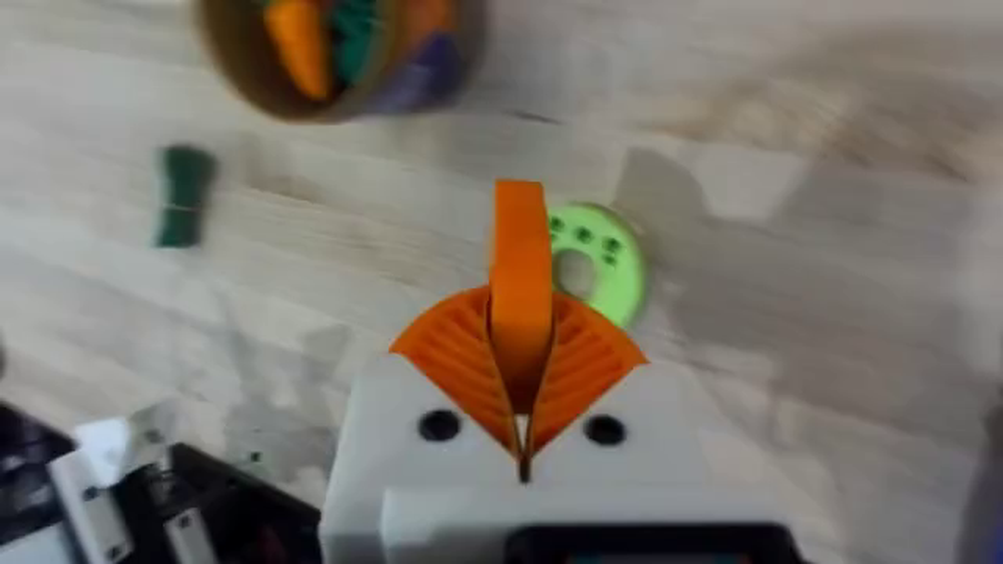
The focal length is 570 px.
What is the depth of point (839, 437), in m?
0.34
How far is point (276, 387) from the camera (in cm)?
52.7
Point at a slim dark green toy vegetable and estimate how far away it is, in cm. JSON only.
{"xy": [181, 195], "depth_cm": 49.6}
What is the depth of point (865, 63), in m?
0.30
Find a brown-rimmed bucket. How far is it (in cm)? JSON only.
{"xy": [337, 54], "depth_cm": 33.5}
